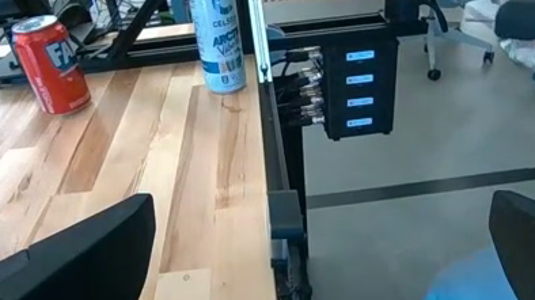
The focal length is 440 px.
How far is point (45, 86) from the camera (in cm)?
57.5
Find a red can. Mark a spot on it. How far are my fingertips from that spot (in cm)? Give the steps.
Where the fingertips would meet: pixel (323, 216), depth ≈ 11.0 cm
Red can: pixel (42, 42), depth ≈ 54.6 cm
Forward = object depth - fingertip depth = 54.6 - 11.0 = 43.6 cm
Right of the fingertips ≈ -31.0 cm
Down from the fingertips ≈ -14.0 cm
Distance = √(forward² + right² + down²) = √(43.6² + (-31.0)² + (-14.0)²) = 55.3 cm
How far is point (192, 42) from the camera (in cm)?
75.8
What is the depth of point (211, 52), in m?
0.58
